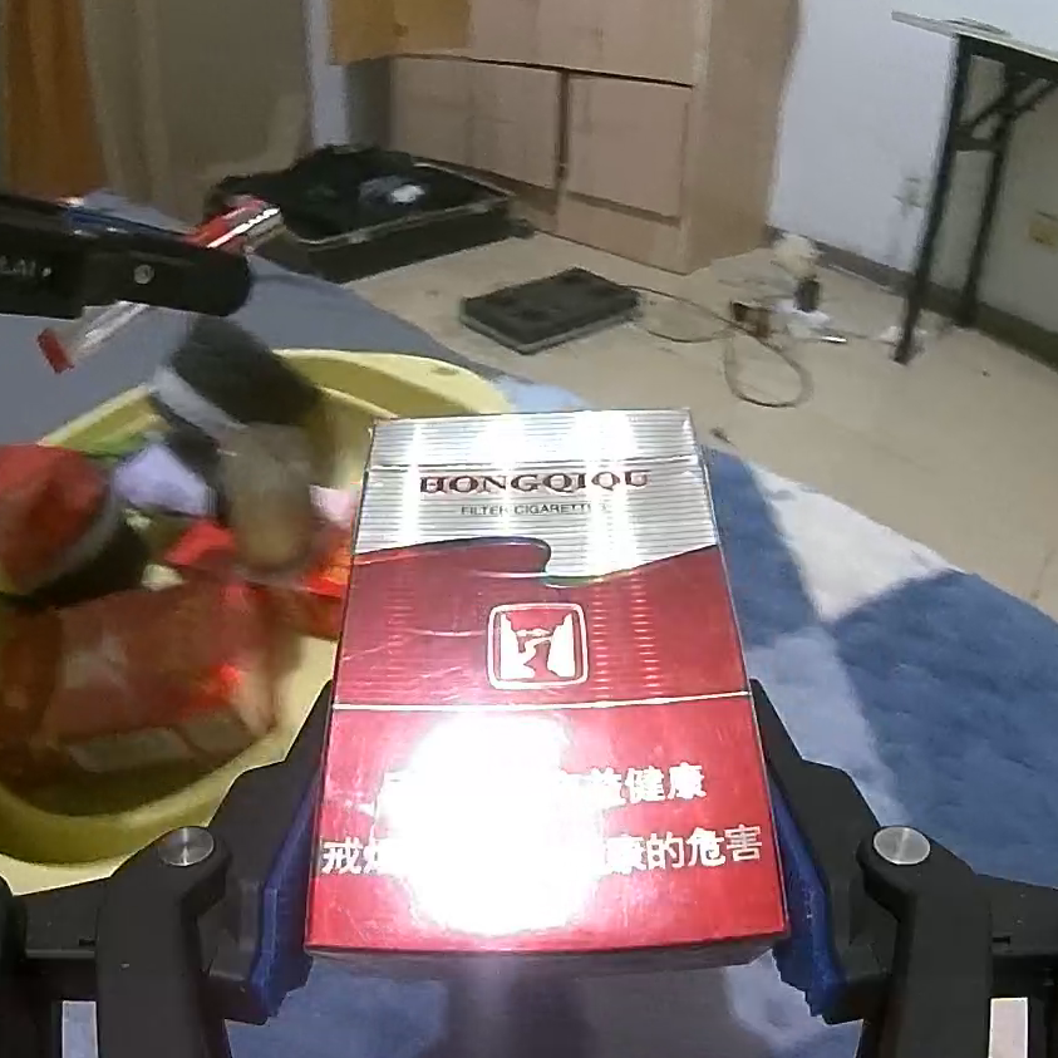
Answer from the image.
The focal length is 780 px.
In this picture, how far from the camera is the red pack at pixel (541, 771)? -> About 95 mm
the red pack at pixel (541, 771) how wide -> About 56 mm
